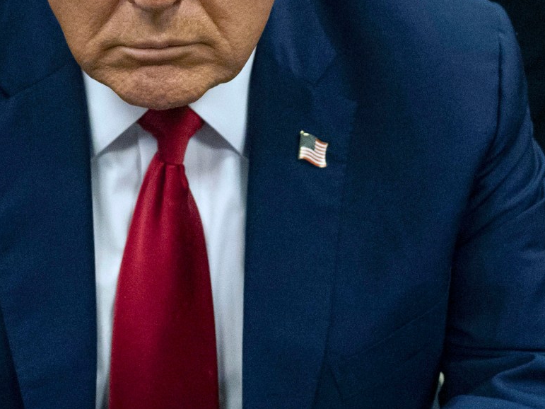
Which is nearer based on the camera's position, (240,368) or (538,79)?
(240,368)

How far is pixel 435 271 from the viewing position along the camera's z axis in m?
1.39

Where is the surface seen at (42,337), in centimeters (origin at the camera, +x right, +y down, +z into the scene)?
(-20, 12, 136)

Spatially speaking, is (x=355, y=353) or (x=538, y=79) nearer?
(x=355, y=353)

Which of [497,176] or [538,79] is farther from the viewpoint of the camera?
[538,79]

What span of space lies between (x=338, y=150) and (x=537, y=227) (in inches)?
7.7

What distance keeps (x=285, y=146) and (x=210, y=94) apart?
0.08 m

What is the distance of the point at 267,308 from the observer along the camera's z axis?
1371 mm

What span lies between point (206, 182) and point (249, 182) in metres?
0.05

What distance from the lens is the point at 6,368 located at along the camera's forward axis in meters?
1.38

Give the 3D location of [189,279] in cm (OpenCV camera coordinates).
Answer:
(-7, 7, 136)

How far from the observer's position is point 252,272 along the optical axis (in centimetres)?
137

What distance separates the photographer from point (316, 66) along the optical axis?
1.40 meters

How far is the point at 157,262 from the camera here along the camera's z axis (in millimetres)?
1348

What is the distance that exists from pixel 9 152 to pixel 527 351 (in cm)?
49

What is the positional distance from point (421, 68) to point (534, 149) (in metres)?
0.15

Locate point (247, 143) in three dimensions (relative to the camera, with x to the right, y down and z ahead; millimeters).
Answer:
(-23, -55, 1394)

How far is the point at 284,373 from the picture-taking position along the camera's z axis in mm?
1385

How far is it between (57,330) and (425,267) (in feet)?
1.09

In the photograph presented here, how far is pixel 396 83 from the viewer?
4.59ft

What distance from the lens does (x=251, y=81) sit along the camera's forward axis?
54.8 inches
